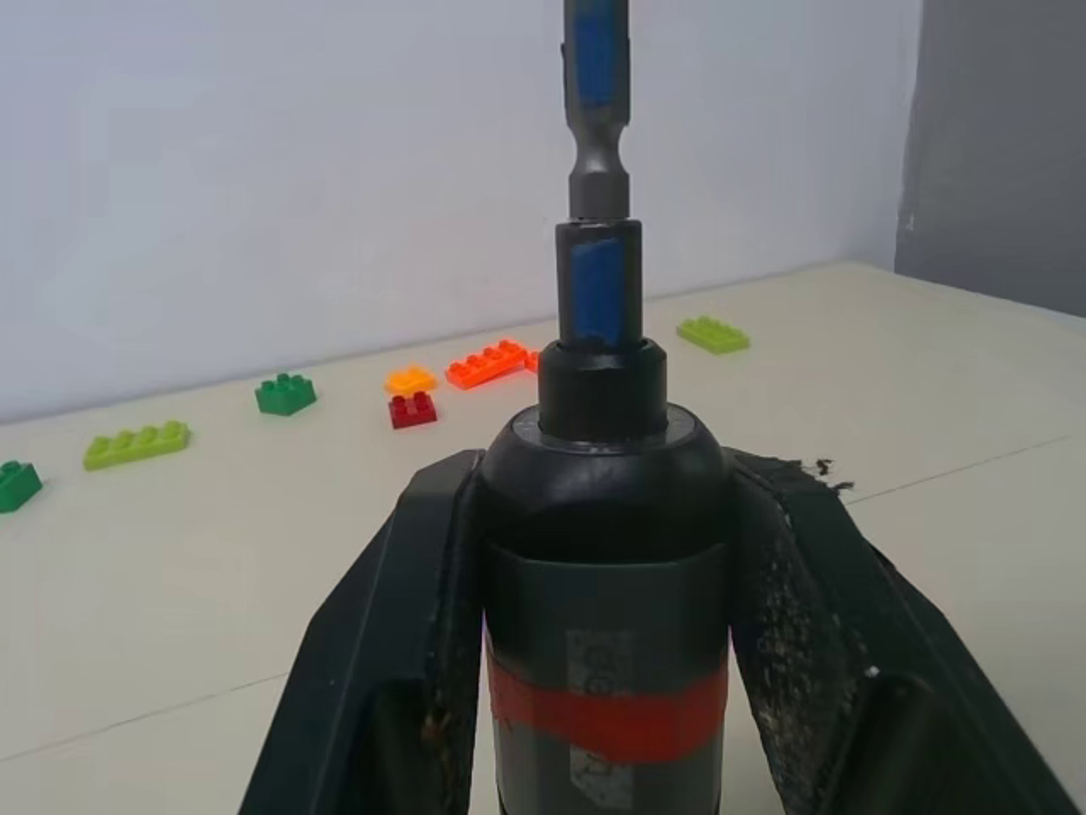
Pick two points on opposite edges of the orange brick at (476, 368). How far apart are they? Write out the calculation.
Physical size: about 6.6 cm
Opposite edges: (448, 381), (523, 348)
Size in the image = sqrt((523 - 448)^2 + (381 - 348)^2) = 82 px
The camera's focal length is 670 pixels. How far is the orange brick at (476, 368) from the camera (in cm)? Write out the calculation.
Depth = focal length * physical size / size in the image = 670 * 6.6 / 82 = 53.9 cm
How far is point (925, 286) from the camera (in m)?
0.658
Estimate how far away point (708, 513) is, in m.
0.080
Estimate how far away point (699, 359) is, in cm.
52.8
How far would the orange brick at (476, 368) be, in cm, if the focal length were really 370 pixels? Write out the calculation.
Depth = focal length * physical size / size in the image = 370 * 6.6 / 82 = 29.8 cm
